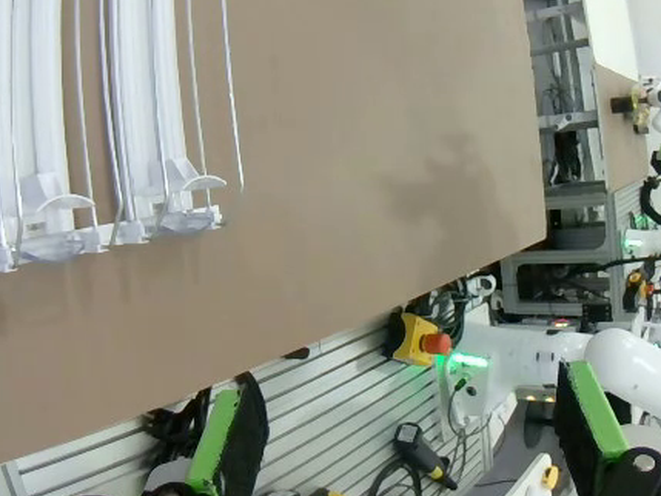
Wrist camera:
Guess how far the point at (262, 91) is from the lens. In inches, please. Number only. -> 22.0
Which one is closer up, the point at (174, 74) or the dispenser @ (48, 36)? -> dispenser @ (48, 36)
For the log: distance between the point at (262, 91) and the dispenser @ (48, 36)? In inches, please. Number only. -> 9.3
